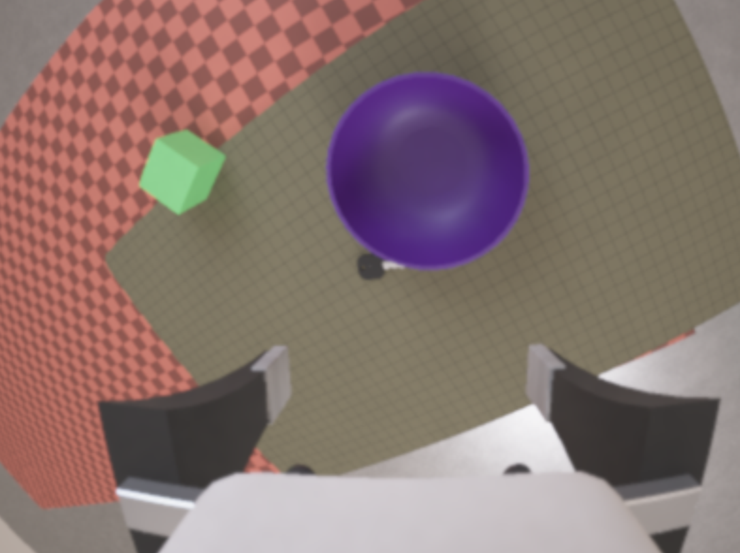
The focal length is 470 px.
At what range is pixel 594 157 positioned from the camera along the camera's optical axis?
0.324 meters

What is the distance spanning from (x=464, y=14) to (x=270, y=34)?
0.154 m

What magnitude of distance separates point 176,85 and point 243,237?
0.503 ft

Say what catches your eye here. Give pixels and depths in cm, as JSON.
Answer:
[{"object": "bowl", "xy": [428, 170], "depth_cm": 35.3}, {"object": "key", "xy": [373, 266], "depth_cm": 39.7}, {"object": "block", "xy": [181, 170], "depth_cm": 34.8}]

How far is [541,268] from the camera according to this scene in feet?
1.217

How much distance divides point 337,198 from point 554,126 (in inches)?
6.76

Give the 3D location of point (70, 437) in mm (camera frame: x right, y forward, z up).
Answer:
(-508, 647, -269)

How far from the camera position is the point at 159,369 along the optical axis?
1.698 ft

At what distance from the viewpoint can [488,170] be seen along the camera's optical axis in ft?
1.105

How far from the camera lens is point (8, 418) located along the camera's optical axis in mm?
694

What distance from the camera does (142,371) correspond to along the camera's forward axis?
1.728 feet

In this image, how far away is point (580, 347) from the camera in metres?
0.394

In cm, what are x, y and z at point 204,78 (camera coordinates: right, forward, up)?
(-14.5, 36.2, 17.0)

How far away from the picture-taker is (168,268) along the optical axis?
0.448m
